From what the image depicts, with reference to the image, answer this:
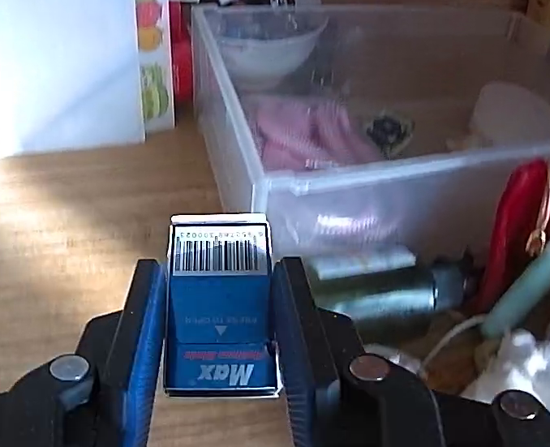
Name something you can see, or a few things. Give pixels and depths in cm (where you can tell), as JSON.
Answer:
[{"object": "small blue staple box", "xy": [219, 307], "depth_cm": 12.2}, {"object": "wooden tabletop", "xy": [58, 208], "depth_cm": 25.7}, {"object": "clear plastic bin", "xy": [416, 127]}]

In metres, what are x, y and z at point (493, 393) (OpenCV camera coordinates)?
(0.075, 0.060, 0.153)

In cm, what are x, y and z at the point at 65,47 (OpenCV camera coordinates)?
(-11.6, -9.6, 24.6)

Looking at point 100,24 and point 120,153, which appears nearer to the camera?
point 100,24

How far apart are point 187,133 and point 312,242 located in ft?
0.479

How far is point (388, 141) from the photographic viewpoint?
300 millimetres

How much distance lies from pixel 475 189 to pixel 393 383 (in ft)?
0.497

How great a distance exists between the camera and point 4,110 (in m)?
0.261

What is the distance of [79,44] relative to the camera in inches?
9.77

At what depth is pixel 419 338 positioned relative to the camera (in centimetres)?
20.3

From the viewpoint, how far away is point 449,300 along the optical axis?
0.684 feet

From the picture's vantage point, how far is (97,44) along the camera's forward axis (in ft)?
0.825

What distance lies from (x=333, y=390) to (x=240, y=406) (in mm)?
125

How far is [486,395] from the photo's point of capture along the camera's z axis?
6.08 inches

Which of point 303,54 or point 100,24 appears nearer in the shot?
point 100,24

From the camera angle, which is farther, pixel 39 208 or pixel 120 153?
pixel 120 153

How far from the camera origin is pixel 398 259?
0.199 meters

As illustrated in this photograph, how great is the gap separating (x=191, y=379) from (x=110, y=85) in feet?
0.701
